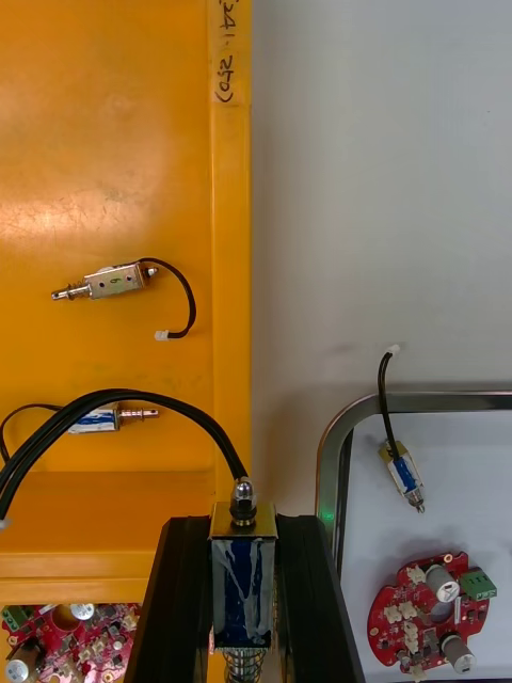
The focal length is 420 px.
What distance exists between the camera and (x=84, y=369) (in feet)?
0.82

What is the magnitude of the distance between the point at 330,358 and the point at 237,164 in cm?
13.2

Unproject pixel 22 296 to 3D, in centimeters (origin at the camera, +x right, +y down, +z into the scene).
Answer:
(-12.9, -2.0, 24.0)

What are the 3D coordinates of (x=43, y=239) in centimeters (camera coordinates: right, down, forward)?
(-11.4, -5.1, 23.4)

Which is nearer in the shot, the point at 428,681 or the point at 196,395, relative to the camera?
the point at 196,395

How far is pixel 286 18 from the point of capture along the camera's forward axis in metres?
0.22

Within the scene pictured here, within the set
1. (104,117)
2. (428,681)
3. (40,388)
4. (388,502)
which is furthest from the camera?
(428,681)

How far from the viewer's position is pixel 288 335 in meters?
0.25

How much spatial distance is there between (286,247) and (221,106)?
0.309ft

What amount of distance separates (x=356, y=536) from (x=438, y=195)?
0.22 metres

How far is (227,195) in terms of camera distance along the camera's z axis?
16.9 cm

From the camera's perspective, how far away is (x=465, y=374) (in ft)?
0.84

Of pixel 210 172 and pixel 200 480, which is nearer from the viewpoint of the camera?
pixel 210 172

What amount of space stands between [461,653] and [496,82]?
0.35 meters

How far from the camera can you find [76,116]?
222mm

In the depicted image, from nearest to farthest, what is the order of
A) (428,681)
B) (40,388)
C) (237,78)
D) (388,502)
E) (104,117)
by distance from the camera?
(237,78), (104,117), (40,388), (388,502), (428,681)

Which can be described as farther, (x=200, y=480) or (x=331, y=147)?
(x=200, y=480)

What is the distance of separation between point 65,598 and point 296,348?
178mm

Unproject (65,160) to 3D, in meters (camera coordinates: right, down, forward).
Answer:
(-0.098, -0.093, 0.226)

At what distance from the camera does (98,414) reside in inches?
9.51

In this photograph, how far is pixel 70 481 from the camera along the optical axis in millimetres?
258

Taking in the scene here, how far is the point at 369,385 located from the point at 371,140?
142mm

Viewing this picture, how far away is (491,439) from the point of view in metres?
0.27
